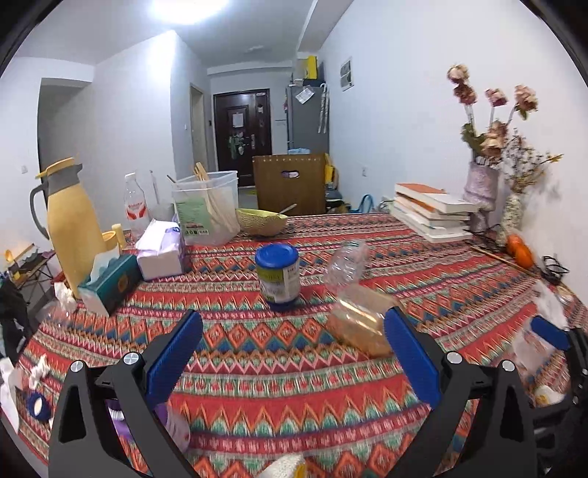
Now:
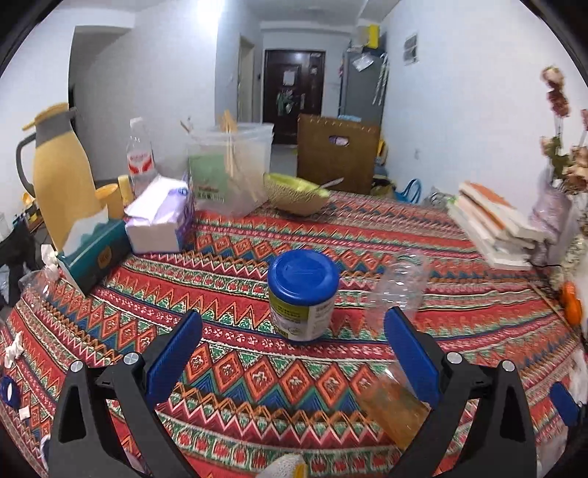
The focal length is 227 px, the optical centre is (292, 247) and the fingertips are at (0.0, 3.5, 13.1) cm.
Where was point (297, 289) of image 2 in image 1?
[273, 259]
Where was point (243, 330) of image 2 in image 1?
[243, 310]
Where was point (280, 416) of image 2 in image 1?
[281, 354]
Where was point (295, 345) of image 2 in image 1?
[281, 311]
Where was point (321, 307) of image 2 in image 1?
[290, 270]
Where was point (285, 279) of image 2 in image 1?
[265, 257]
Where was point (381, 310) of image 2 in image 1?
[336, 282]
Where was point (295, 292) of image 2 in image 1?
[272, 261]
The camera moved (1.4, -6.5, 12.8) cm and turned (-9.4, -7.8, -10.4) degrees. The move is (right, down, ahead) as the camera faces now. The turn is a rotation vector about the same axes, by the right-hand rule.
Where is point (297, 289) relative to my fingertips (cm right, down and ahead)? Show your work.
Same point in image 1: (273, 259)
Lens distortion: small
With the camera's turn undone = (273, 259) rotated by (9.4, 7.8, 10.4) degrees = (305, 221)
Shift in y = 221 - 289 = -68 px
Pixels from centre = 221 - 247 = -26 px
Depth = (focal length · move down - pixels from centre · move ahead) / shift = (227 · (-6.5) - (-26) · 12.8) / (-68) = (-1475.5 - (-332.8)) / (-68) = -1142.7 / (-68) = 16.8 cm
Right of the camera = (x - centre x) · depth / focal length = (297 - 292) · 16.8 / 227 = 0.4 cm
Down from the camera = (y - centre y) · depth / focal length = (289 - 247) · 16.8 / 227 = 3.1 cm
Offset = (right, down, depth) - fingertips = (0.4, 3.1, 16.8) - (0.0, 3.5, 13.1) = (0.4, -0.4, 3.7) cm
If I closed now, would that point be between the fingertips? no
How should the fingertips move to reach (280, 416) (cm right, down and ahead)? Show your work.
Same point in image 1: (281, 354)
Lens distortion: too large to triangulate
Depth ≈ 16.9 cm
Right of the camera ≈ -1.1 cm
Down from the camera ≈ 15.9 cm
Offset = (right, down, depth) - fingertips = (-1.1, 15.9, 16.9) - (0.0, 3.5, 13.1) = (-1.1, 12.4, 3.8) cm
If I closed now, would that point be between the fingertips? no
